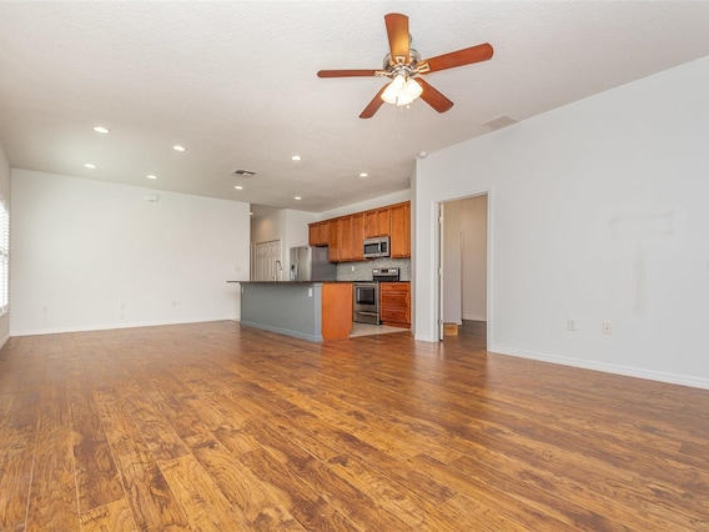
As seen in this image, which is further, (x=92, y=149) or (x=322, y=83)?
(x=92, y=149)

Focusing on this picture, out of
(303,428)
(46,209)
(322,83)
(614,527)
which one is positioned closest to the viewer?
(614,527)

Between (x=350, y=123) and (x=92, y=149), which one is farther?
(x=92, y=149)

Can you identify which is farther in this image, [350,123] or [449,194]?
[449,194]

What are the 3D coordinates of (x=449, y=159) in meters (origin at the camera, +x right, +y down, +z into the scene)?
(1.32, -1.48, 4.98)

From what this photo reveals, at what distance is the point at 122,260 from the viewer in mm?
6734

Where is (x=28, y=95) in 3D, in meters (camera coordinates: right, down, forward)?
(-3.13, -1.63, 3.42)

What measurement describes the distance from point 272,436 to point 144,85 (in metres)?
3.23

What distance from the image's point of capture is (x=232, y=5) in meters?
2.32

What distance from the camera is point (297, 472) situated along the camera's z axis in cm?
171

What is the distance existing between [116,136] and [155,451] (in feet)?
13.4

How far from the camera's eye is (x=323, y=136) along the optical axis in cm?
452

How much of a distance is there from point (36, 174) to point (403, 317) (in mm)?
6780

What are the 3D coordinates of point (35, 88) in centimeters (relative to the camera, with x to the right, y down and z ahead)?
(-294, -164, 328)

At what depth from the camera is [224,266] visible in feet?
26.4

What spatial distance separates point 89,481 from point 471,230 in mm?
7482

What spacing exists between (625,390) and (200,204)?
7681 millimetres

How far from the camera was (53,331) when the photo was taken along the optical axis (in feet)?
19.7

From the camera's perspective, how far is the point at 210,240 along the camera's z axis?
25.7 feet

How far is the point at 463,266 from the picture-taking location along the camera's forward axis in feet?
26.3

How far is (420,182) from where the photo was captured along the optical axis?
5.39m

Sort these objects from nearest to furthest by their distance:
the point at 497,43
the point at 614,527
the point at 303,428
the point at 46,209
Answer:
the point at 614,527
the point at 303,428
the point at 497,43
the point at 46,209

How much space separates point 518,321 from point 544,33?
2890 millimetres
